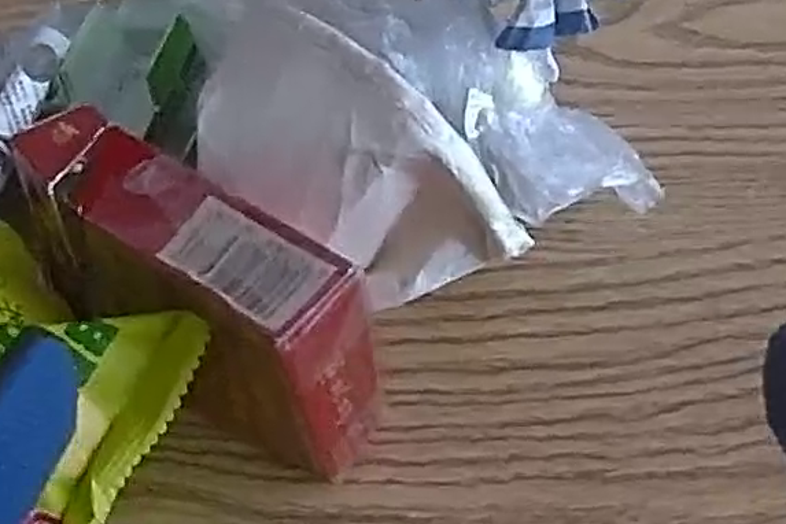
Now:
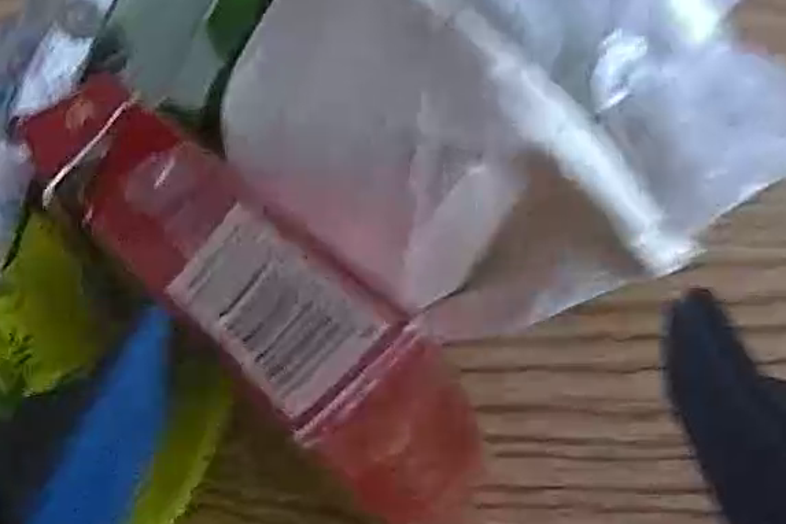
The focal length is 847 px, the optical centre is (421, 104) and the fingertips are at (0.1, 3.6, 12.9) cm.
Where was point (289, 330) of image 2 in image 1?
[260, 279]
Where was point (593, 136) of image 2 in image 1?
[470, 152]
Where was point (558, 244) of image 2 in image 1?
[433, 239]
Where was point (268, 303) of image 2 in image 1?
[242, 262]
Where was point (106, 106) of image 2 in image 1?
[87, 127]
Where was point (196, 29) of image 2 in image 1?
[129, 80]
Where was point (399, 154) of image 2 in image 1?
[334, 158]
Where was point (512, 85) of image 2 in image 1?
[417, 113]
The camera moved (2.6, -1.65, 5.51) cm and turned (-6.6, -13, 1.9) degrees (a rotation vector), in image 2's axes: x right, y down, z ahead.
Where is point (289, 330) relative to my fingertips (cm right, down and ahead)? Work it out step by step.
In image 1: (260, 279)
Lens distortion: small
Without the rotation = (260, 279) rotated by (6.6, 13, -1.9) degrees = (459, 179)
Parallax in x = 459 − 289 = 170 px
Pixels from centre = 459 − 421 = 38 px
Depth = (focal length × move right − pixels from centre × move ahead) ÷ parallax = (847 × 2.6 − 38 × 5.51) ÷ 170 = (2202.2 − 209.38) ÷ 170 = 1992.82 ÷ 170 = 11.7 cm
Right of the camera = (x − centre x) × depth ÷ focal length = (289 − 421) × 11.7 ÷ 847 = -1.8 cm
Down from the camera = (y − centre y) × depth ÷ focal length = (330 − 104) × 11.7 ÷ 847 = 3.1 cm
Offset = (right, down, depth) − fingertips = (-1.8, 3.1, 11.7) − (0.1, 3.6, 12.9) = (-1.9, -0.5, -1.2) cm
Would closing now pinch that exact spot? maybe
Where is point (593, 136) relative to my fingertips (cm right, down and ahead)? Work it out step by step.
In image 1: (470, 152)
Lens distortion: small
Without the rotation = (470, 152) rotated by (6.6, 13, -1.9) degrees = (669, 49)
Parallax in y = 49 − 136 = -87 px
Pixels from centre = 49 − 104 = -55 px
Depth = (focal length × move down − pixels from centre × move ahead) ÷ parallax = (847 × (-1.65) − (-55) × 5.51) ÷ (-87) = (-1397.55 − (-303.05)) ÷ (-87) = -1094.5 ÷ (-87) = 12.6 cm
Right of the camera = (x − centre x) × depth ÷ focal length = (593 − 421) × 12.6 ÷ 847 = 2.6 cm
Down from the camera = (y − centre y) × depth ÷ focal length = (136 − 104) × 12.6 ÷ 847 = 0.5 cm
Offset = (right, down, depth) − fingertips = (2.6, 0.5, 12.6) − (0.1, 3.6, 12.9) = (2.5, -3.1, -0.3) cm
Would closing now pinch that exact spot? no
